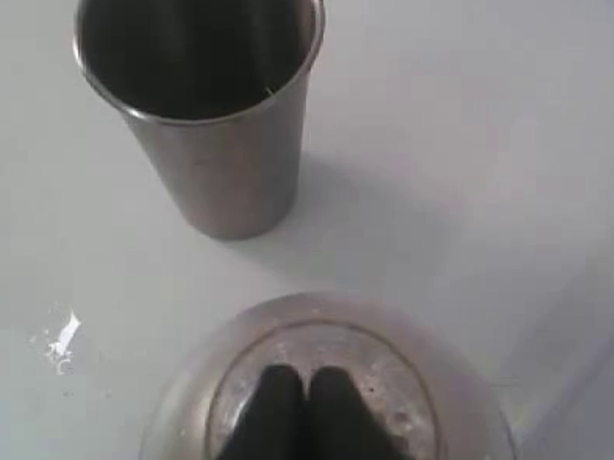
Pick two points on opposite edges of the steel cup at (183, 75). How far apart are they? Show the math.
True size ≈ 8.2 cm
Edge pixels: (76, 57), (305, 97)
Size in pixels = √((305 - 76)² + (97 - 57)²) = 232 px
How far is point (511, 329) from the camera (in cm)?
34.9
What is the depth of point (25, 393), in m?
0.348
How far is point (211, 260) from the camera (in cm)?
37.3
